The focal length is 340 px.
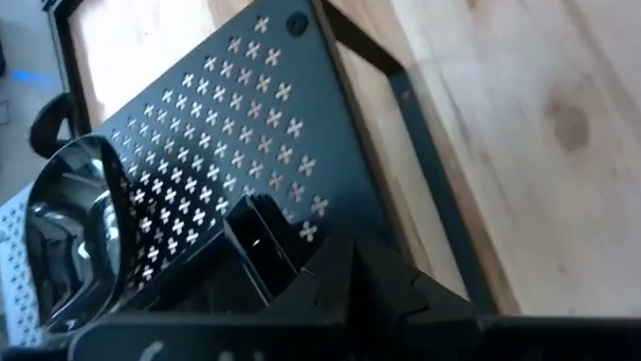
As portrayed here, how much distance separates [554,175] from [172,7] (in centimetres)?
41.1

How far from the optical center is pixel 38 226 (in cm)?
19.1

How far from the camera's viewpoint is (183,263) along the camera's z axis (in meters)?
0.125

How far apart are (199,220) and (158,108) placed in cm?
6.5

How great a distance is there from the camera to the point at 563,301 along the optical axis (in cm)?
20.3

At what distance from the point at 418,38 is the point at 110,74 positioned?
404 millimetres

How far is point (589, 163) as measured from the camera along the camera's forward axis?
199mm

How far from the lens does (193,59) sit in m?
0.168

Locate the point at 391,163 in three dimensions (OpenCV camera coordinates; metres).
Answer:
(0.054, -0.013, 0.261)

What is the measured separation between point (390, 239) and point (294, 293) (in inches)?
2.42

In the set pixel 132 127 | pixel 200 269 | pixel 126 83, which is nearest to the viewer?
pixel 200 269

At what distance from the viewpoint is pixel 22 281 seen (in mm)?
241

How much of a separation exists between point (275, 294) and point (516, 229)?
0.177 metres

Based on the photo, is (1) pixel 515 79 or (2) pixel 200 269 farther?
(1) pixel 515 79

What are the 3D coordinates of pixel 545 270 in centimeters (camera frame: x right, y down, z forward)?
(14.0, 5.6, 20.9)

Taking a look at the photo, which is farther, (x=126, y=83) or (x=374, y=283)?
(x=126, y=83)

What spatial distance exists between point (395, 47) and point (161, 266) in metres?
0.219

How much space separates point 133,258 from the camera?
168 millimetres

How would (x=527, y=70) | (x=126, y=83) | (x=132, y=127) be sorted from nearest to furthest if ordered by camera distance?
(x=132, y=127), (x=527, y=70), (x=126, y=83)

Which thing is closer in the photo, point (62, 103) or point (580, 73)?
point (580, 73)

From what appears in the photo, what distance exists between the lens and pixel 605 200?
7.66 inches

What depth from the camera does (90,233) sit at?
0.619 feet

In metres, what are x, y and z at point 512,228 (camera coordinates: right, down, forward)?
(0.124, 0.031, 0.218)
